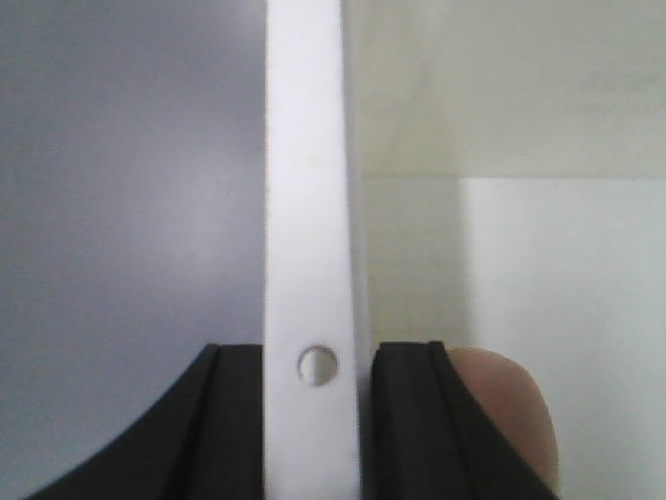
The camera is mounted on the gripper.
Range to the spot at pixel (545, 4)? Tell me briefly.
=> Depth: 19.5 cm.
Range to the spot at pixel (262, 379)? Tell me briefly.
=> Depth: 9.9 cm.
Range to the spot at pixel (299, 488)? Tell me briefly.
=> Depth: 8.5 cm.
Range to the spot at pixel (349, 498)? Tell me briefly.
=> Depth: 8.5 cm.
